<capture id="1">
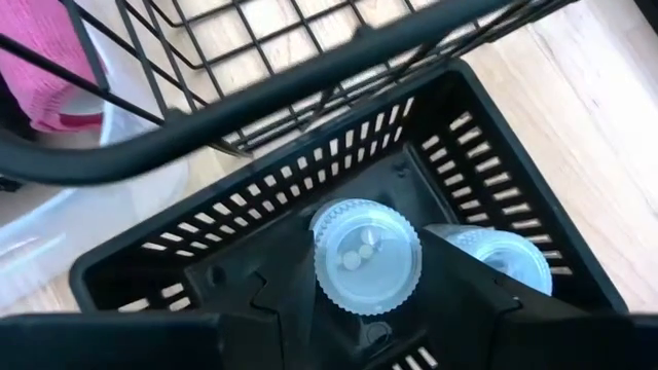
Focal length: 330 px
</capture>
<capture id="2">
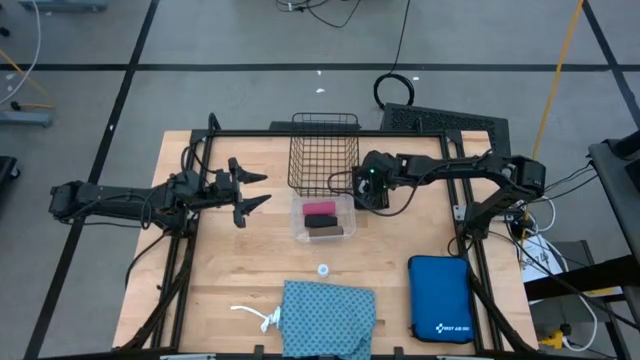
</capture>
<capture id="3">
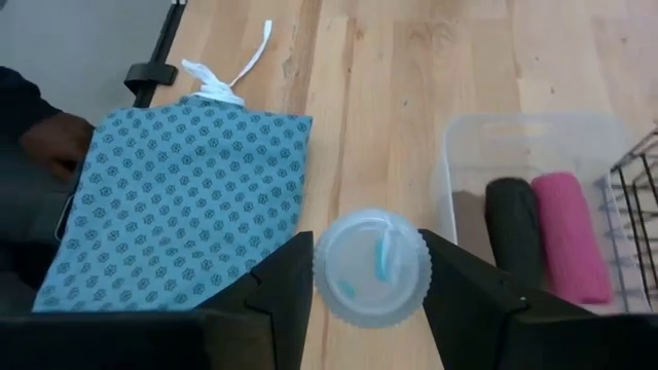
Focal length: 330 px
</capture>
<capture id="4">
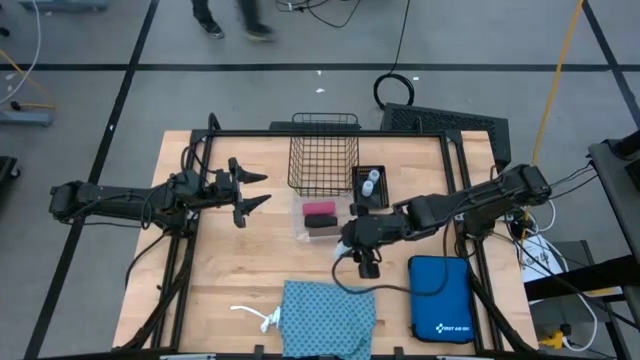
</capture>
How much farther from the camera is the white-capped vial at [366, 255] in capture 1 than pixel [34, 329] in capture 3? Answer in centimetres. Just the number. 6.4
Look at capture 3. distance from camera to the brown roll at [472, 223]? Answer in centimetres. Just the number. 27.4
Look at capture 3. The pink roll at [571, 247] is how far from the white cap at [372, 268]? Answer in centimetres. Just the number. 25.1
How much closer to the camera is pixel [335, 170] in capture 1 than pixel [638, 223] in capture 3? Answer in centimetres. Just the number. 15.1
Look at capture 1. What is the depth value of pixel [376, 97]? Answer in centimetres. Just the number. 12.4
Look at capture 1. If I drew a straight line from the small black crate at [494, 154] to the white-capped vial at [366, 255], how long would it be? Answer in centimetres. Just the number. 7.0
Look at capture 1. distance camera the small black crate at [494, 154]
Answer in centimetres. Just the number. 13.0
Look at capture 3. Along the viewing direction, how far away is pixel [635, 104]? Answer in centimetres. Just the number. 36.1
